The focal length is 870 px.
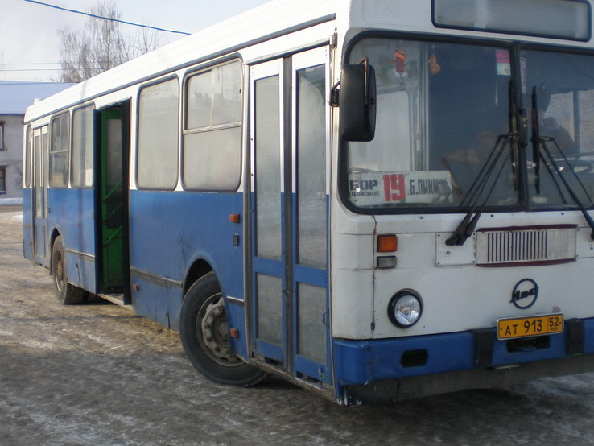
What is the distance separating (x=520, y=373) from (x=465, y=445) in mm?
571

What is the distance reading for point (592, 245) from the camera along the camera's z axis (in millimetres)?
5544

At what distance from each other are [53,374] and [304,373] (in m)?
2.90

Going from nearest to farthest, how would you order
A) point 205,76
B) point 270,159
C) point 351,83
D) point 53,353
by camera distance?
point 351,83 < point 270,159 < point 205,76 < point 53,353

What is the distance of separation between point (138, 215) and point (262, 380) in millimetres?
2594

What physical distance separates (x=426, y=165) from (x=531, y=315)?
1178 mm

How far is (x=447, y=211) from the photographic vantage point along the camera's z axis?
5068mm

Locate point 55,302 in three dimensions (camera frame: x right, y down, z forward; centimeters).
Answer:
(-326, 107, 1183)

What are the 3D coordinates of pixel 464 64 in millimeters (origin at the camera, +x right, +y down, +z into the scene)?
(1008, -950, 5194)

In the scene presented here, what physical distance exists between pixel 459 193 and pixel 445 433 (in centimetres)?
162

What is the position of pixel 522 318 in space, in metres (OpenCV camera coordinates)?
(1.38, 0.58, 5.26)

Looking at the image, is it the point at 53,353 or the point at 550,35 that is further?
the point at 53,353

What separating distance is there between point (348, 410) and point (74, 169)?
5790 mm

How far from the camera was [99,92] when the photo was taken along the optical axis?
9.74 metres

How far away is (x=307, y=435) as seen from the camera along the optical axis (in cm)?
561

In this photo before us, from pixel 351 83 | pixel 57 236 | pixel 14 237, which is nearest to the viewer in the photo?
pixel 351 83

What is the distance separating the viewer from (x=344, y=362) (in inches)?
192

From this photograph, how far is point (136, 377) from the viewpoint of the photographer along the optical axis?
24.0 ft

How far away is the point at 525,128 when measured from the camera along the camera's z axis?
5.29 m

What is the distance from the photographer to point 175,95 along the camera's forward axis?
7.63 m

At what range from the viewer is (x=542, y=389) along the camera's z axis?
22.0ft

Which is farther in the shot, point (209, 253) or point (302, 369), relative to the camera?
point (209, 253)

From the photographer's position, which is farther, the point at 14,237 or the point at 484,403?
the point at 14,237
